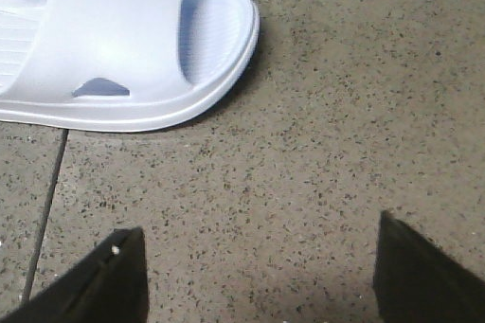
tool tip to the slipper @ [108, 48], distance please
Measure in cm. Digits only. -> 18.4
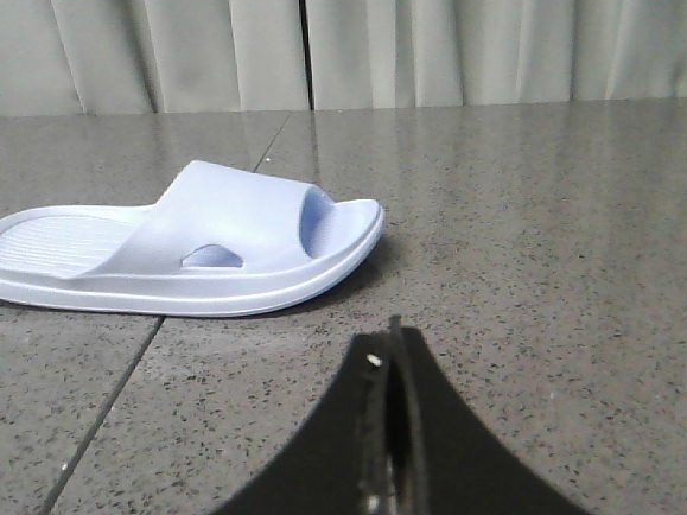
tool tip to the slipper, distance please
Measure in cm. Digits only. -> 20.7
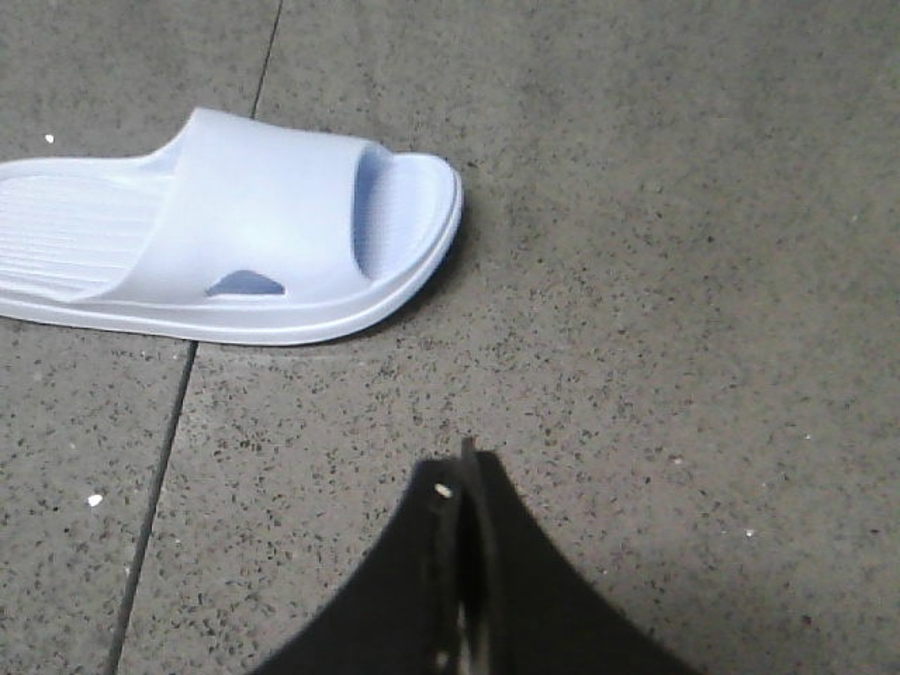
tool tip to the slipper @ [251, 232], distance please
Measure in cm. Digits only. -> 19.7
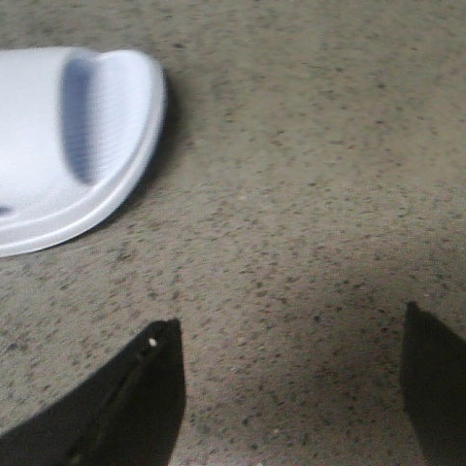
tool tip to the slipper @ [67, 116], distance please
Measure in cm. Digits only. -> 18.7
